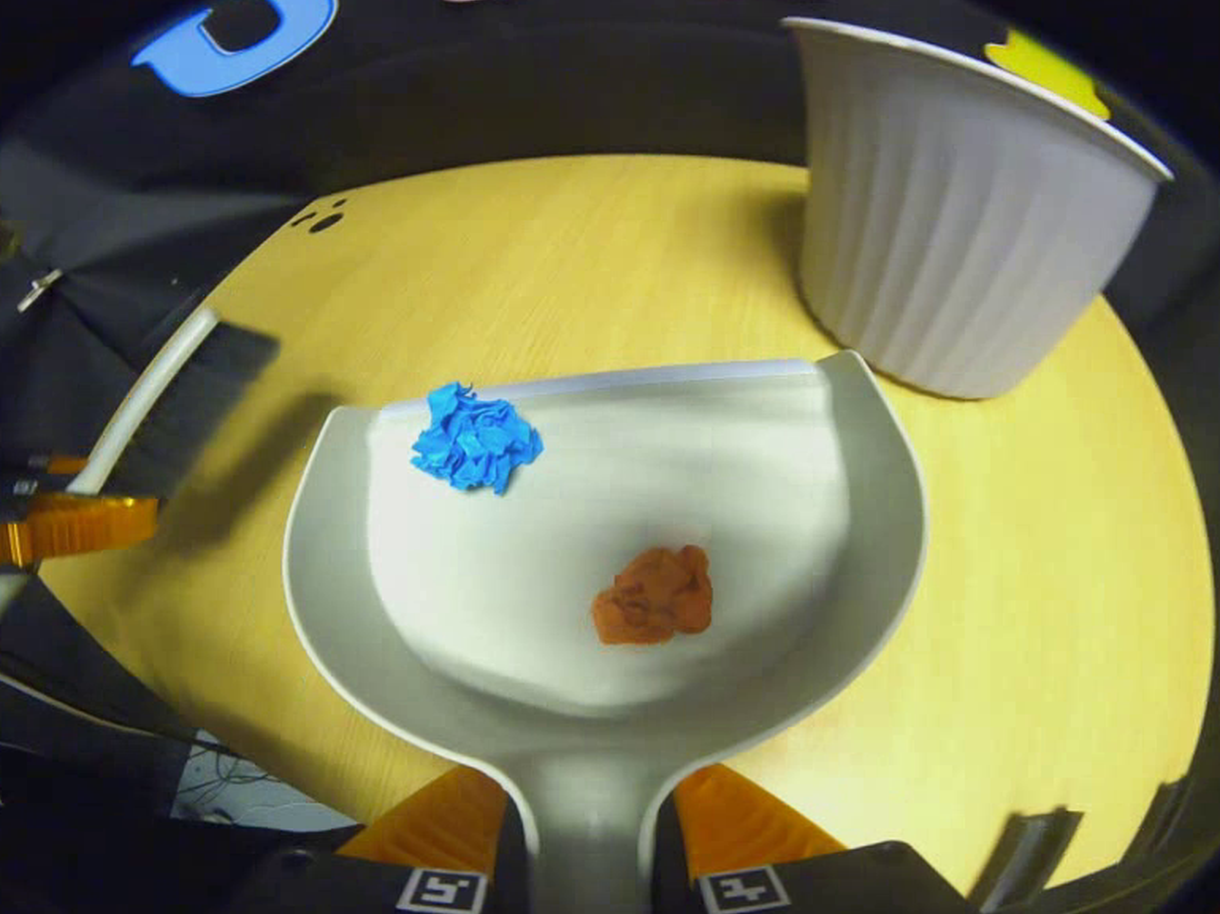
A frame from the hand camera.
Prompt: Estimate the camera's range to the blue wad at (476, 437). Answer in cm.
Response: 17.9

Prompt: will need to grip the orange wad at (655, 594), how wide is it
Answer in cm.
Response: 3.9

